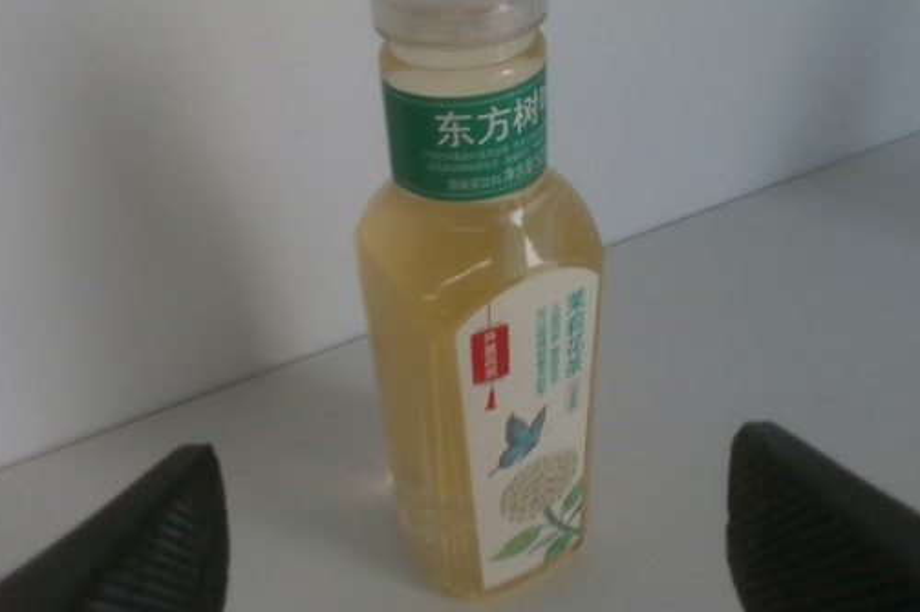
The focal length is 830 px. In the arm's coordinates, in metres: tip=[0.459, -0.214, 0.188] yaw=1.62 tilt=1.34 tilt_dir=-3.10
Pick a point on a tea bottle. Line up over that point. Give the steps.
Tea bottle: pixel (483, 340)
Where the gripper would land: below the picture
Gap right in the picture ≈ 0.003 m
Gap up in the picture ≈ 0.090 m
Picture right, in the arm's axes = (cos(yaw), sin(yaw)) = (cos(1.62), sin(1.62)) = (-0.049, 0.999)
Picture up, in the arm's axes = (-sin(yaw), cos(yaw)) = (-0.999, -0.049)
Move = gap right · picture right + gap up · picture up = 0.003 · (-0.049, 0.999) + 0.090 · (-0.999, -0.049) = (-0.090, -0.001) m
Goal = tip + move = (0.459, -0.214) + (-0.090, -0.001) = (0.369, -0.215) m
Distance to move = √((-0.090)² + (-0.001)²) = 0.090 m
Already lined up (within 0.02 m)? 0.090 ≥ 0.02, so no
